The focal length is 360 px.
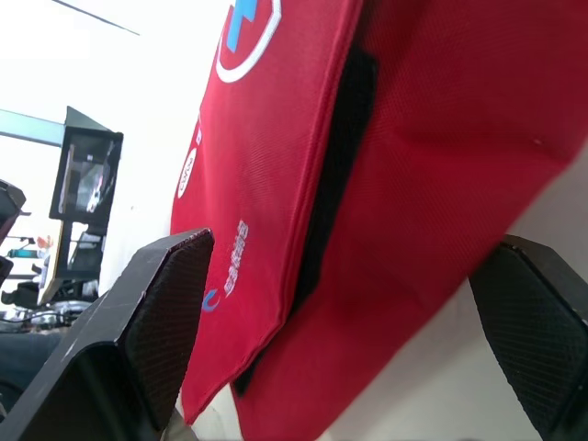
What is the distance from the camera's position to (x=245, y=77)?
0.446ft

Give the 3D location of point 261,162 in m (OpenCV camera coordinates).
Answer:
(-0.011, -0.019, 0.117)

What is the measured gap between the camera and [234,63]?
14.9cm

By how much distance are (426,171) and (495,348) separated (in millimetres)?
44

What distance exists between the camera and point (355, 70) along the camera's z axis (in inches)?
3.07

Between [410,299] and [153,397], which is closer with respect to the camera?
[153,397]

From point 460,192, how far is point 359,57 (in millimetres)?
37

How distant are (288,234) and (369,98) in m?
0.043

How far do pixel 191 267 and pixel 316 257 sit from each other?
0.034 m

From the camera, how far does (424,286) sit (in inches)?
3.39

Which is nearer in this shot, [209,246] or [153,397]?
[153,397]

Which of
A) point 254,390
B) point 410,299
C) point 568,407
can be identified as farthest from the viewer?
point 254,390

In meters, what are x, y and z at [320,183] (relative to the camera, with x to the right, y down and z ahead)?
(0.007, -0.010, 0.095)

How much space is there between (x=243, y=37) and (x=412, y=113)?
9.5 cm

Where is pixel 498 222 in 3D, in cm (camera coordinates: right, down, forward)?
(4.6, 0.0, 7.9)

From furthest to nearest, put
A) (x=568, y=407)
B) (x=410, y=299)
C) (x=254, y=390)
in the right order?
(x=254, y=390), (x=410, y=299), (x=568, y=407)

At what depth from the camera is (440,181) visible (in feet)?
0.256

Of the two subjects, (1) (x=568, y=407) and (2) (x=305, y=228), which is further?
(2) (x=305, y=228)

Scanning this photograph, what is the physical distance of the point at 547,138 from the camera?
0.245 ft

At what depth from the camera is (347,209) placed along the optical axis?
0.297ft

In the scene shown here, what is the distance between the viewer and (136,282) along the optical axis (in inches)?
2.62

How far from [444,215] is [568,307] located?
0.092 feet

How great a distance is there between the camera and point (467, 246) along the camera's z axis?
0.080 metres
